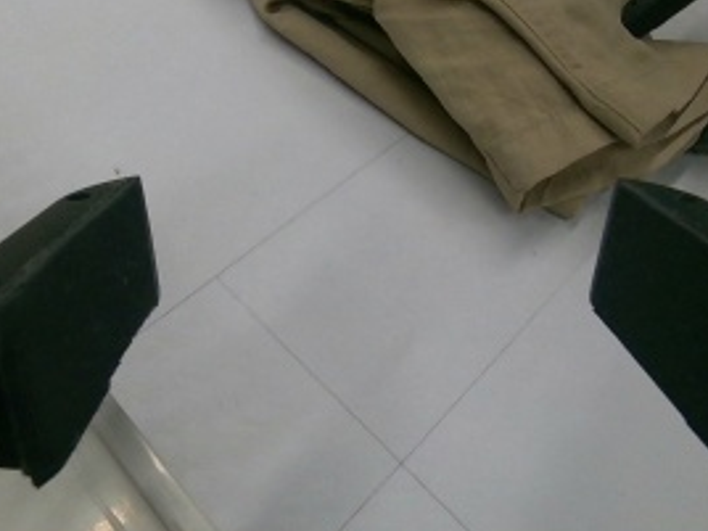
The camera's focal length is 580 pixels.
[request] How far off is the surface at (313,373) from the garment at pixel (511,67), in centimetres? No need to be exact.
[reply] approx 14cm
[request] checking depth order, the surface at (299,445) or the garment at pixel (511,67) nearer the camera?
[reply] The nearer one is the surface at (299,445).
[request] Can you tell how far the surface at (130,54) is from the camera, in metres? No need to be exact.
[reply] 0.26m or so.
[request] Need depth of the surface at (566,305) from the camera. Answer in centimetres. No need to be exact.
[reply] The camera is 21cm from the surface at (566,305).
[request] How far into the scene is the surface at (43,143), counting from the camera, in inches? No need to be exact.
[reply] Depth: 9in.
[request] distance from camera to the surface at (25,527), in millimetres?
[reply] It's about 157mm away.
